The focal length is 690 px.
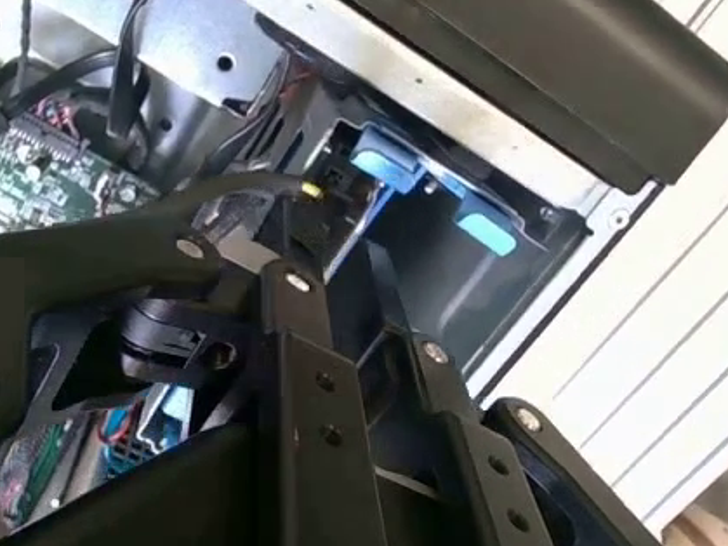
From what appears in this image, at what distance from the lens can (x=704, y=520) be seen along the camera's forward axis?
2.151 ft

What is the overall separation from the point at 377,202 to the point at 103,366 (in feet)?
0.346

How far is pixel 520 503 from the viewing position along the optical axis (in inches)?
3.45

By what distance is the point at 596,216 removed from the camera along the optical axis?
0.173m

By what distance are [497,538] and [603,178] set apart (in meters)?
0.112

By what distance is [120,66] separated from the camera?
7.98 inches

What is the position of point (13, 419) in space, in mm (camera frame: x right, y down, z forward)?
(-34, 14, 64)

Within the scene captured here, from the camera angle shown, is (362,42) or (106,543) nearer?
(106,543)

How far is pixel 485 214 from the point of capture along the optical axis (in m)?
0.178

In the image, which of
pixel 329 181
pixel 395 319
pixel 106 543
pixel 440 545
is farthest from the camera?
pixel 329 181

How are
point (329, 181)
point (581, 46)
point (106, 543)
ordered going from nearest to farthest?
1. point (106, 543)
2. point (581, 46)
3. point (329, 181)

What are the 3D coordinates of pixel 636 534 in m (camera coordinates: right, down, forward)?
(0.039, 0.037, 0.100)

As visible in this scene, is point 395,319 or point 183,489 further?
point 395,319

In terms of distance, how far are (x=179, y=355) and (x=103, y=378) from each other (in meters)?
0.012

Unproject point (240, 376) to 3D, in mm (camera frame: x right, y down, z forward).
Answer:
(-18, 15, 100)

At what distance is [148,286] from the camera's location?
0.097m

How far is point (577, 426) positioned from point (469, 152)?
0.296m

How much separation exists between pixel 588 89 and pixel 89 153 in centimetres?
21.7

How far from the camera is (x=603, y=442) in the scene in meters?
0.427

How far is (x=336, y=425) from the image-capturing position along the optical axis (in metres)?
0.084

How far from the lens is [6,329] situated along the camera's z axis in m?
0.072

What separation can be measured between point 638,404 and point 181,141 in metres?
0.301
